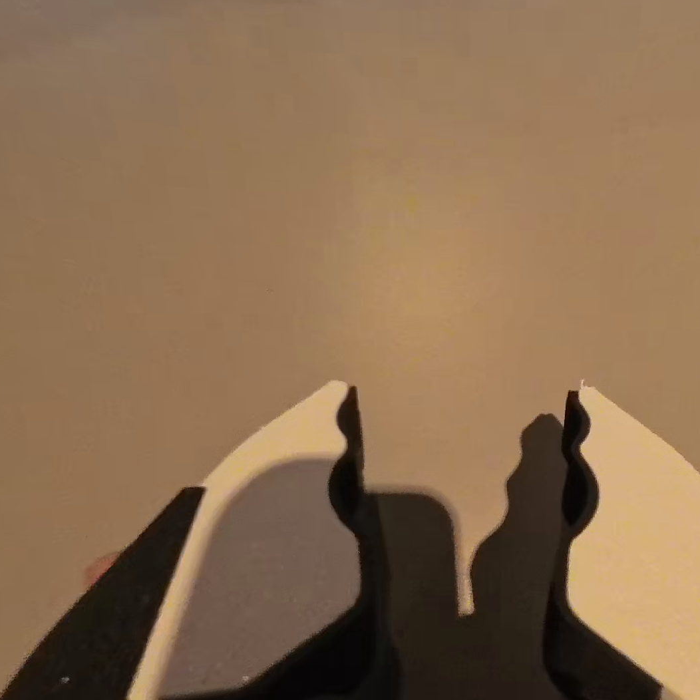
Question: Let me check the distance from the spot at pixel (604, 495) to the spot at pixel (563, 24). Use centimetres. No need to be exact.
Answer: Around 25 centimetres, point to point.

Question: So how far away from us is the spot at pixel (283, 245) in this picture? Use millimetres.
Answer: 215 millimetres, roughly.

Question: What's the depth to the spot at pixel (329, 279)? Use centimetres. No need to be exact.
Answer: Roughly 20 centimetres from the viewpoint.

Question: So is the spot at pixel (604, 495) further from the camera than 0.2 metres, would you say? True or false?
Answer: False.

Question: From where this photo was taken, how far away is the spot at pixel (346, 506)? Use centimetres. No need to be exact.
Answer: That's 10 centimetres.

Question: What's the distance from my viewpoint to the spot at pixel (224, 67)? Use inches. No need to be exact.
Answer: Close to 11 inches.

